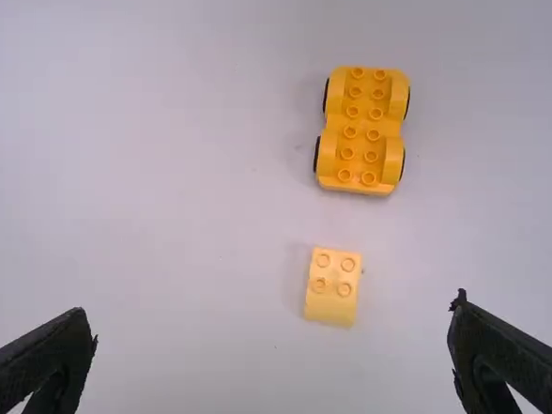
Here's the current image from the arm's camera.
claw tip to the yellow block at (331,292) distance:
14.5 centimeters
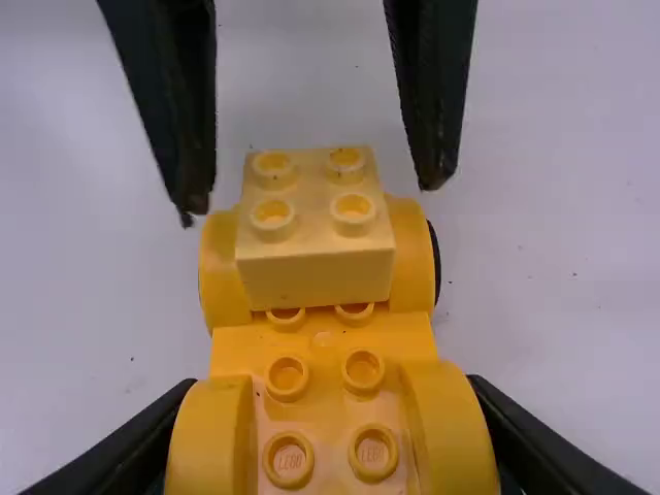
claw tip to the yellow brick at (315,237) distance:
4.0 centimeters
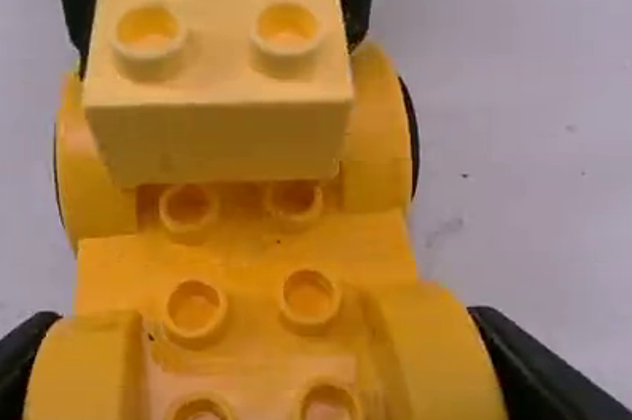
claw tip to the yellow block at (218,73) distance:
4.5 centimeters
